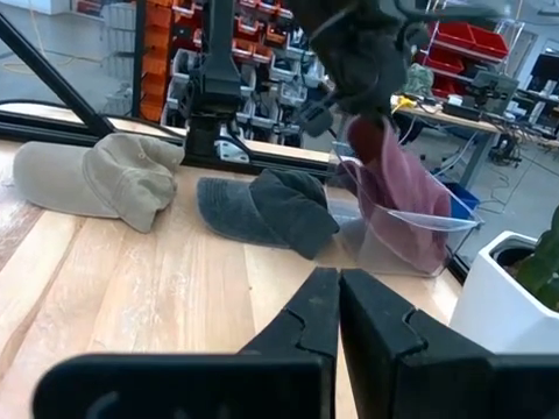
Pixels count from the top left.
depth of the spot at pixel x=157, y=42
7.9 ft
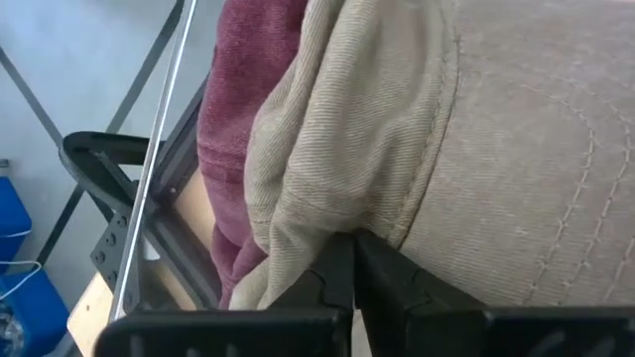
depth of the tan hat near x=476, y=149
0.3 ft
